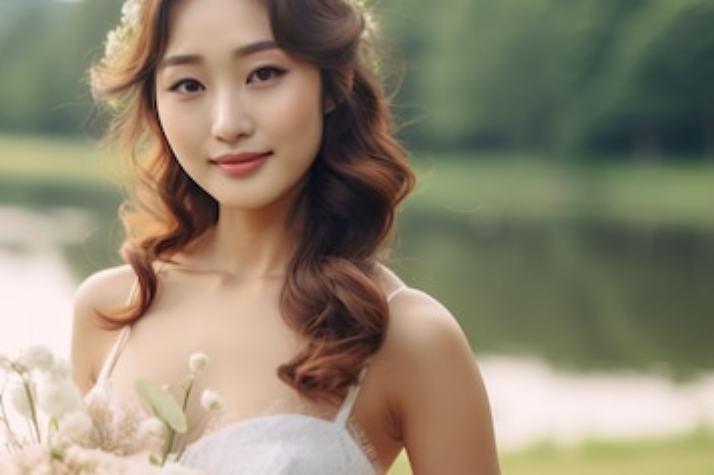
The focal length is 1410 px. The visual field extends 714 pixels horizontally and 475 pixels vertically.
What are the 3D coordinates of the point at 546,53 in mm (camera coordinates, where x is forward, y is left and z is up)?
(37279, -4906, 4783)

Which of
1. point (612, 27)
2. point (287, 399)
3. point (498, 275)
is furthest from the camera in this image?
point (612, 27)

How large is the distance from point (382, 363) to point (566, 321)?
1883 centimetres

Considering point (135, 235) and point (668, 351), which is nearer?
point (135, 235)

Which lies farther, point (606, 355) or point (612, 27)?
point (612, 27)

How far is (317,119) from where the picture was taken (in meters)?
2.29

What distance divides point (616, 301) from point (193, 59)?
2137 centimetres

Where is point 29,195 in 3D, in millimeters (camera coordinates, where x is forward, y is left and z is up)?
(38302, 9019, 1172)

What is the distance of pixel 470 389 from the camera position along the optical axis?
2.15 meters

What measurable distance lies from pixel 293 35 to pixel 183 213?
485 millimetres

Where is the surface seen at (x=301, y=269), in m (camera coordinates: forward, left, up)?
(2.32, 0.09, -0.05)

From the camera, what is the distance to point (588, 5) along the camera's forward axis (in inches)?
1478

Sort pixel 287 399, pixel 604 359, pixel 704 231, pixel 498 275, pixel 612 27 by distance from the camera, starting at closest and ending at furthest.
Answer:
pixel 287 399 → pixel 604 359 → pixel 498 275 → pixel 704 231 → pixel 612 27

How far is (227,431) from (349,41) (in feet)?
2.17

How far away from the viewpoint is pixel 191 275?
2.50m

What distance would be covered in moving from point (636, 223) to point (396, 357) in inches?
1246

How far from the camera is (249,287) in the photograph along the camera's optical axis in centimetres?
241

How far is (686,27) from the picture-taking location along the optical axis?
33.7 meters

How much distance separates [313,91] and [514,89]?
3512 centimetres

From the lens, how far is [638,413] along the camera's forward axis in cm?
1415

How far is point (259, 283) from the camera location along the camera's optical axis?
7.88 feet

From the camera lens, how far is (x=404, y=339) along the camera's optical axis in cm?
218

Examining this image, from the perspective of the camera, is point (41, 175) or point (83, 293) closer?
point (83, 293)
